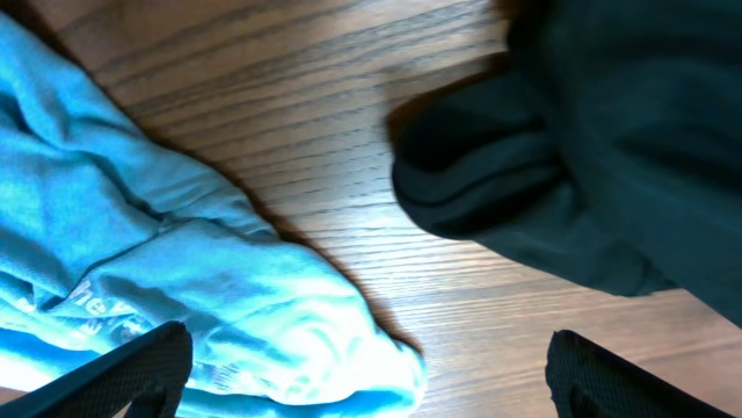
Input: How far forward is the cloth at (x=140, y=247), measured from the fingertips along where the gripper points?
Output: 56 mm
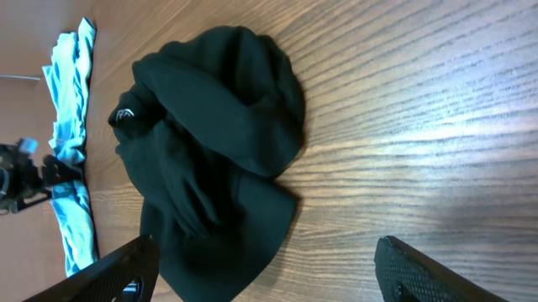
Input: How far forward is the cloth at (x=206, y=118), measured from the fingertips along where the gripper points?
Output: 138 mm
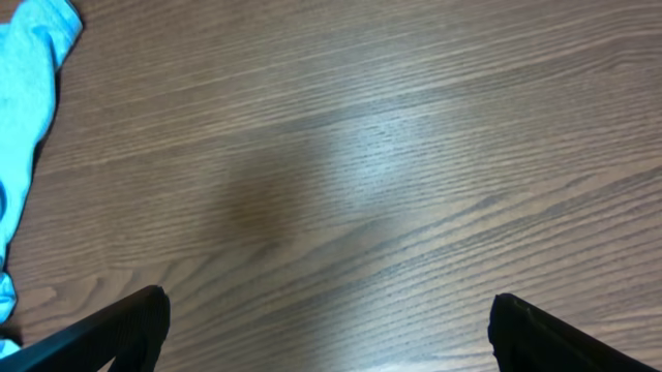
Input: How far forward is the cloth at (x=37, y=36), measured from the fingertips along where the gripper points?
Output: 199 mm
